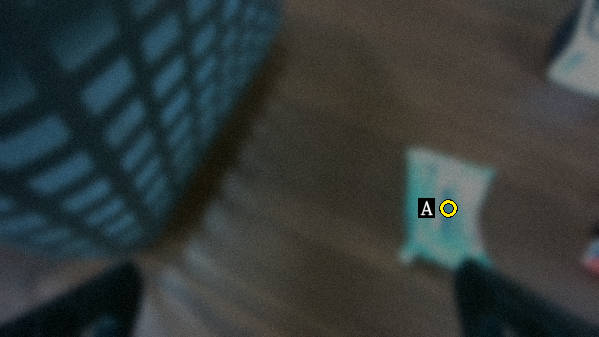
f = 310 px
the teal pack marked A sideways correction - Right: 12.6cm
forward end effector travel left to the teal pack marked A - 14.6cm
